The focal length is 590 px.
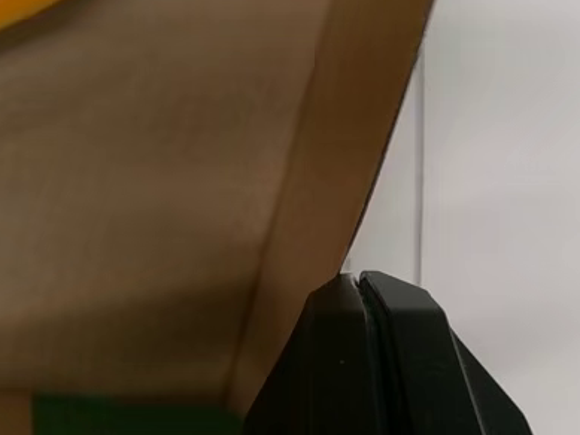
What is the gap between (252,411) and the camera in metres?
0.07

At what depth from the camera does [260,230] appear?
5.32 inches

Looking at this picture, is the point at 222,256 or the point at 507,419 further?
the point at 222,256

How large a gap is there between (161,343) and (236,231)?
0.03m

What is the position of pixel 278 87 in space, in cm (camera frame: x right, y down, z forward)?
(-0.3, -2.8, 12.9)

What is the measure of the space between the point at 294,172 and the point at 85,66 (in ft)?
0.15

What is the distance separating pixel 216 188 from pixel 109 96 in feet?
0.10

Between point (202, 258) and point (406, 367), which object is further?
point (202, 258)

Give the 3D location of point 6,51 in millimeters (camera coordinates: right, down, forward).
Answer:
(-51, -30, 108)

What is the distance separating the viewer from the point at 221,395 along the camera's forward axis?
0.458 feet

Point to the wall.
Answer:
[345, 145]

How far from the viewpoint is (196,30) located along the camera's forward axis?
4.69 inches

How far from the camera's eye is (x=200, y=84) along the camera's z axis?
4.82 inches

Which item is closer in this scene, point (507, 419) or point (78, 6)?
point (507, 419)

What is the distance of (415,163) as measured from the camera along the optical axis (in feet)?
0.54

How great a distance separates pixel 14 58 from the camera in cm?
10.8

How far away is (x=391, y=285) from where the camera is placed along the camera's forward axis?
8.4cm

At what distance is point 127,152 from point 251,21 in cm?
3.7
